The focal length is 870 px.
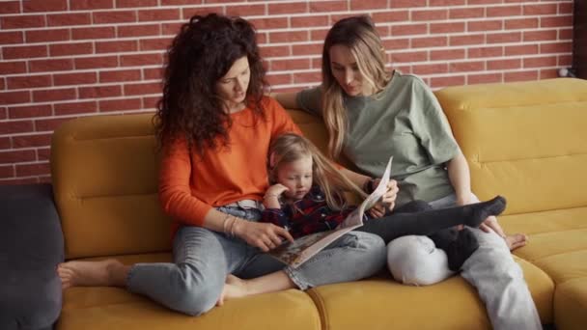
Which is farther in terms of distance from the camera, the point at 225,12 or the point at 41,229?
the point at 225,12

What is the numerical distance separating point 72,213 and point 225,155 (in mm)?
520

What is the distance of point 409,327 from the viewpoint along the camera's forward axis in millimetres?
2285

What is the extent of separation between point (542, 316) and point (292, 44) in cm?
212

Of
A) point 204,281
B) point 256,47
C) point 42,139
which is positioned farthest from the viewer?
point 42,139

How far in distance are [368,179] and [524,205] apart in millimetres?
611

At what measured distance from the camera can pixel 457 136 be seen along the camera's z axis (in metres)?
3.00

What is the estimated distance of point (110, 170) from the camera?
9.10ft

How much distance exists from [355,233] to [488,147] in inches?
29.1

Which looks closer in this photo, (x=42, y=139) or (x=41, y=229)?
(x=41, y=229)

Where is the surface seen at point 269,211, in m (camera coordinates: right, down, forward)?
(-0.07, 0.14, 2.59)

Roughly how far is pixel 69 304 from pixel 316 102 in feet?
3.58

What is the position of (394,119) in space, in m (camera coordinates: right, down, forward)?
(0.33, -0.15, 2.83)

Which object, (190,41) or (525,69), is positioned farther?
(525,69)

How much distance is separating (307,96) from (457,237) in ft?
2.55

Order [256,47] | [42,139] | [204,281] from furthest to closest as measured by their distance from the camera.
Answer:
[42,139] → [256,47] → [204,281]

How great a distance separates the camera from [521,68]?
443 cm

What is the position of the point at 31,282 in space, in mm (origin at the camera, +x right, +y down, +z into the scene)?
(-661, 296, 2195)

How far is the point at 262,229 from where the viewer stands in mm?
2449

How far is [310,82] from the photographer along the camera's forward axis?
4.21m

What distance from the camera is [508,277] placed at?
232cm

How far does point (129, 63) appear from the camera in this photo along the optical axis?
4.01 meters

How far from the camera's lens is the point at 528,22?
4375mm
